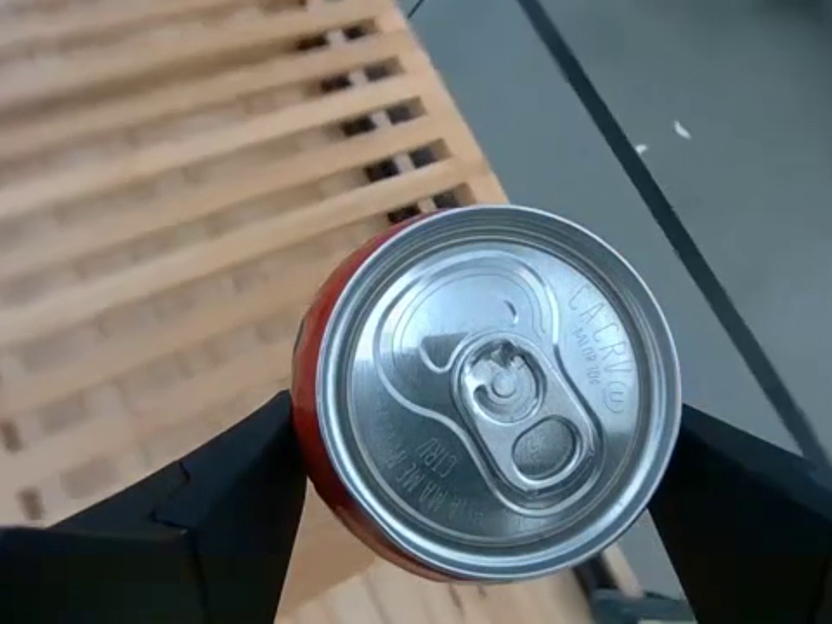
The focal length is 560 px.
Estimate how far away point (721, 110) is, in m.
1.815
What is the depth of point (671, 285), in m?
1.546
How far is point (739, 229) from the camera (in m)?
1.673
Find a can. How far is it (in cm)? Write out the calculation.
Pixel: (486, 380)
Opposite edges: (486, 207), (486, 579)
Size in pixels = 579 - 207 = 372 px
Actual size ≈ 5.4 cm
Distance = focal length · actual size / size in pixels = 560 · 5.4 / 372 = 8.1 cm
